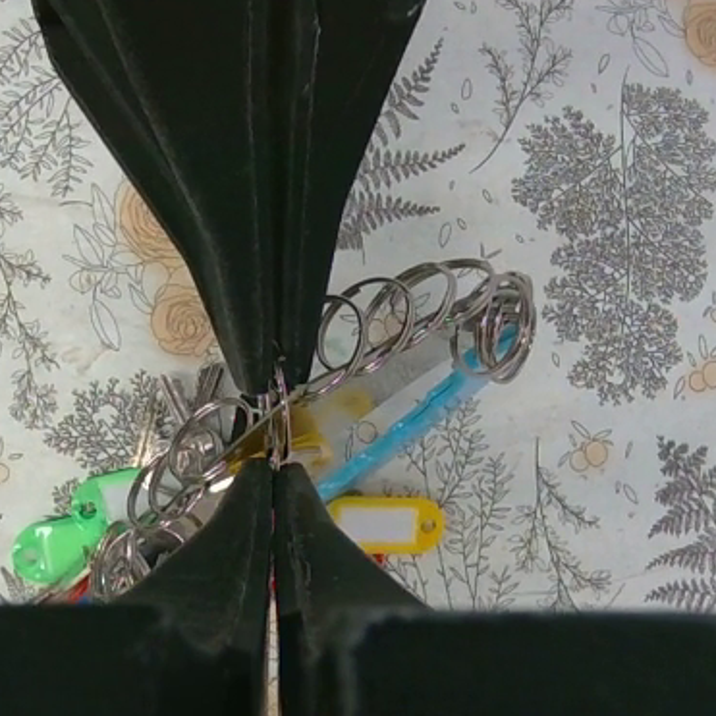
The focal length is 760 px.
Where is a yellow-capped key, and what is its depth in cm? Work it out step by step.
Position in the image: (385, 525)
Edges: (384, 552), (386, 498)
Size in the image = sqrt((386 - 384)^2 + (552 - 498)^2) = 54 px
True size: about 2.0 cm
Distance = focal length * true size / size in the image = 760 * 2.0 / 54 = 28.1 cm
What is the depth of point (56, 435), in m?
0.282
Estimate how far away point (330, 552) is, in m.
0.096
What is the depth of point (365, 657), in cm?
3.3
